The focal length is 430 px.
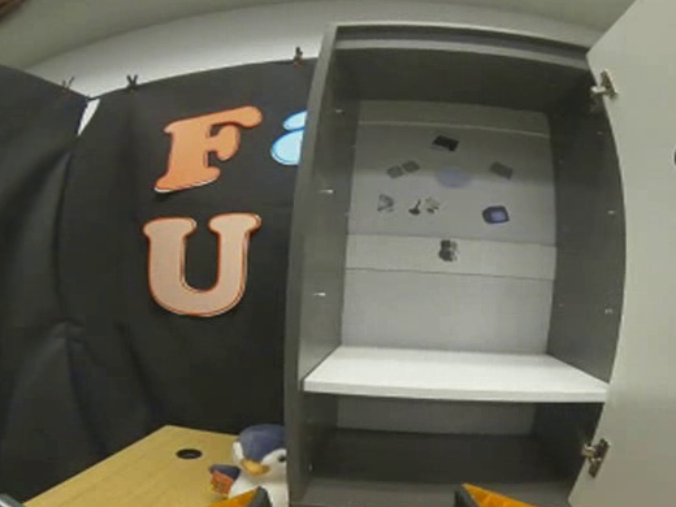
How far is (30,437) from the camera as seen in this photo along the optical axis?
0.61 metres

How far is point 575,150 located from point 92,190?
2.755ft

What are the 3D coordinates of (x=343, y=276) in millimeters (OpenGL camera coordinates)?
(6, -27, -438)

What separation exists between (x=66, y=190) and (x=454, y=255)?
803 millimetres

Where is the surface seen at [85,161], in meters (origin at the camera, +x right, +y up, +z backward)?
(-0.542, 0.256, -0.764)

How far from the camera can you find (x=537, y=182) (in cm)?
42.9

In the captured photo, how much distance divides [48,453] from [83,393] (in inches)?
7.95

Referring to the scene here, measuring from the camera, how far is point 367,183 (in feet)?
1.49

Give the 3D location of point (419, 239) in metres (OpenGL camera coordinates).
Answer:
(0.086, 0.018, -0.439)

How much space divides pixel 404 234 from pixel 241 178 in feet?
1.25

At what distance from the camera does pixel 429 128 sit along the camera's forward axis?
45.4 centimetres

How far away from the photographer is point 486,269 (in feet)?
1.39

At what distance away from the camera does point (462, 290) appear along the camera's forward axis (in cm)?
42.6

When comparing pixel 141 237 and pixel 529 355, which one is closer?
pixel 529 355

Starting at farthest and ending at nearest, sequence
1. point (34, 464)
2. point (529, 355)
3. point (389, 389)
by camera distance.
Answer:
point (34, 464), point (529, 355), point (389, 389)

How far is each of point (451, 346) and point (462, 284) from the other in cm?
7.7

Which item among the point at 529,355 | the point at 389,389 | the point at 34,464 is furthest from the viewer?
the point at 34,464

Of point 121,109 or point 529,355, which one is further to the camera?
point 121,109

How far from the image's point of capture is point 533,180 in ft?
1.41

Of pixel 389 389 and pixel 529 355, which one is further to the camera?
pixel 529 355

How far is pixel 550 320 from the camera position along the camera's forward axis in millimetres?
399

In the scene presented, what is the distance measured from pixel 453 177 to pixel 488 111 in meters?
0.11

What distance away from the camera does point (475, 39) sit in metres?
0.31
